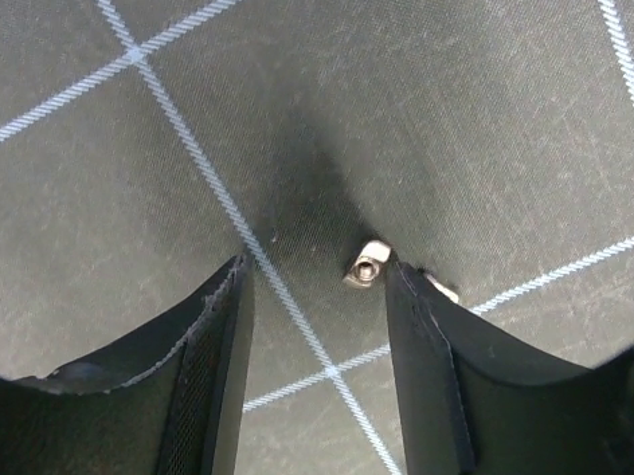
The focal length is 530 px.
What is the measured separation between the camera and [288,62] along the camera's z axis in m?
0.131

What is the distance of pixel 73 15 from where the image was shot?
129mm

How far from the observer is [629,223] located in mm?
144

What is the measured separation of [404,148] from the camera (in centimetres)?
13.9

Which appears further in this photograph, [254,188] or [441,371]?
[254,188]

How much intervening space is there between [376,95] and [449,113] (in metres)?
0.019

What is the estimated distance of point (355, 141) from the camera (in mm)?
139

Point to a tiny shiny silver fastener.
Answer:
(366,269)

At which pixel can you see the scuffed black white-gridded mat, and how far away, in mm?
(505, 83), 131 mm

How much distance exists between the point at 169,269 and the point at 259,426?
0.063 m

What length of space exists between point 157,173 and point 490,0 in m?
0.097

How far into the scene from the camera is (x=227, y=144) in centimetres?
14.1

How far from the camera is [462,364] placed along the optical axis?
0.074 meters

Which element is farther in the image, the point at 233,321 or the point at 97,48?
the point at 97,48

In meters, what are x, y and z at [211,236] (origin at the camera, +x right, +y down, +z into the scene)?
(-0.030, 0.000, 0.152)

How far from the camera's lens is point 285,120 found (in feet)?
0.451

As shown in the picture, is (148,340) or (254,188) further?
(254,188)

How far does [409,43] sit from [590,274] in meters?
0.085

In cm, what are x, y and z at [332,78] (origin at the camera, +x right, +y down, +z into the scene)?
(0.4, -4.1, 13.2)
